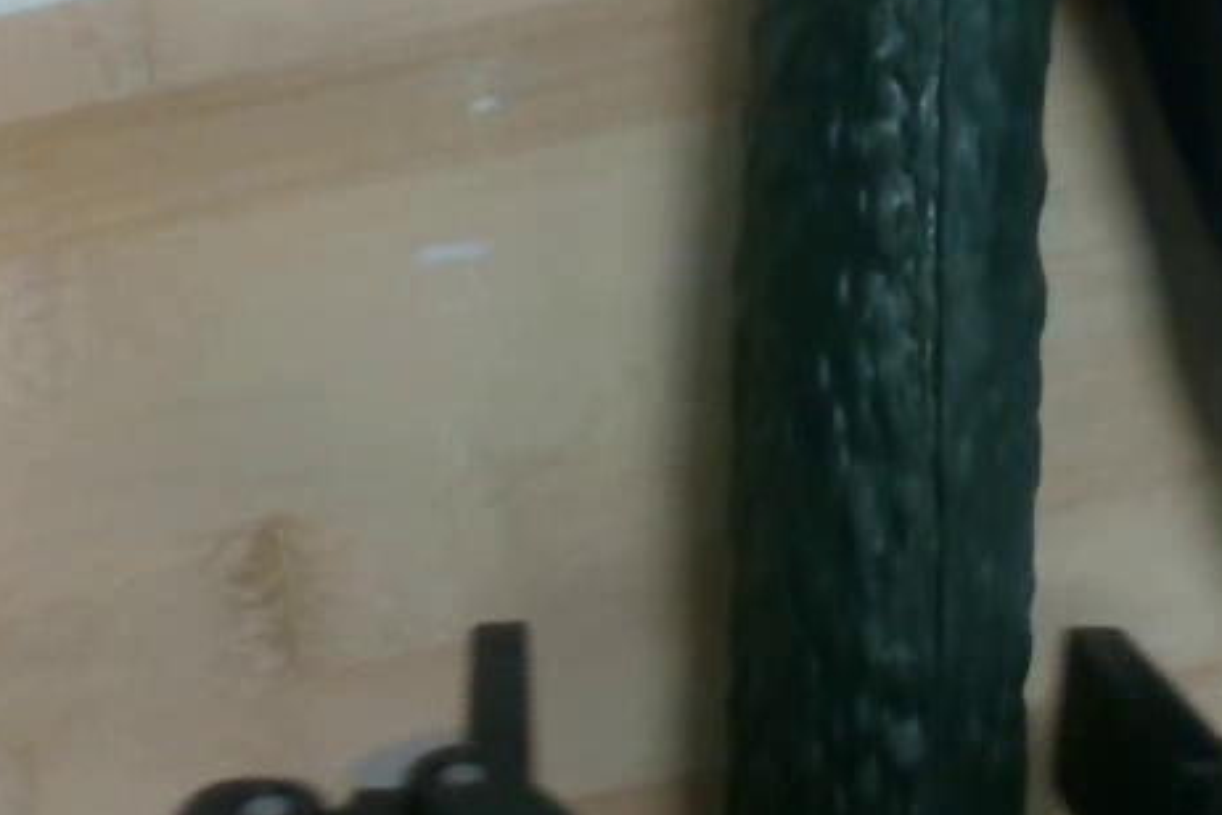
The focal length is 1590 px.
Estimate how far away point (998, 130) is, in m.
0.195
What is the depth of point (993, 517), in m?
0.184
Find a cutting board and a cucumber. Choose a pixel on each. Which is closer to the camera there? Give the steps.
Cutting board: at (181, 347), depth ≈ 23.2 cm
Cucumber: at (887, 321), depth ≈ 18.7 cm
Comparison: 18.7 < 23.2
Answer: cucumber
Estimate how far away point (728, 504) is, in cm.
22.1
